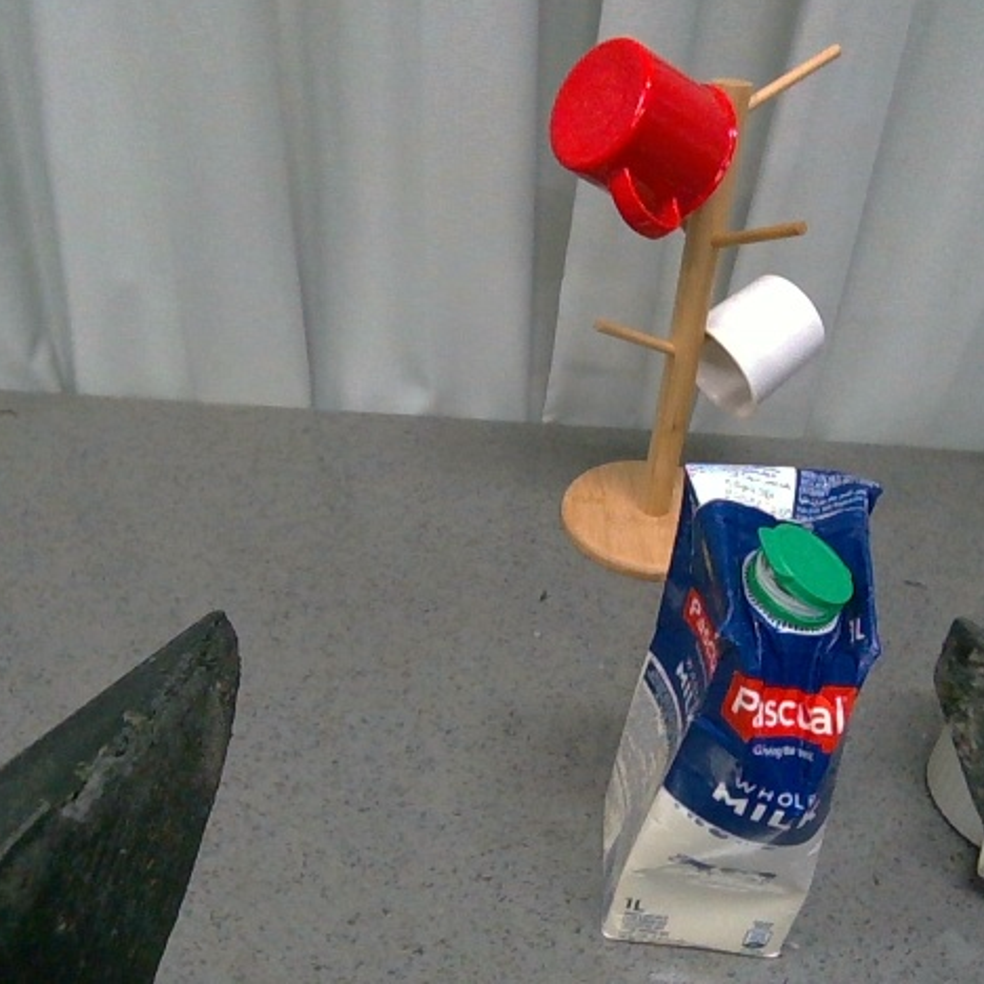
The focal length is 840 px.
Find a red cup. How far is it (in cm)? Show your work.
Pixel: (642, 104)
Edge pixels: (576, 66), (714, 192)
Span in the image = √((714 − 576)² + (192 − 66)²) = 187 px
Physical span ≈ 9.3 cm
Depth = focal length × physical span ÷ span in the image = 840 × 9.3 ÷ 187 = 41.8 cm
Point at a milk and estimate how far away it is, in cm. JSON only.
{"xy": [734, 711], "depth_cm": 25.1}
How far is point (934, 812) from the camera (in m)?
0.407
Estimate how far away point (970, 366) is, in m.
0.673
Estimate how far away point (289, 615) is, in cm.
49.9
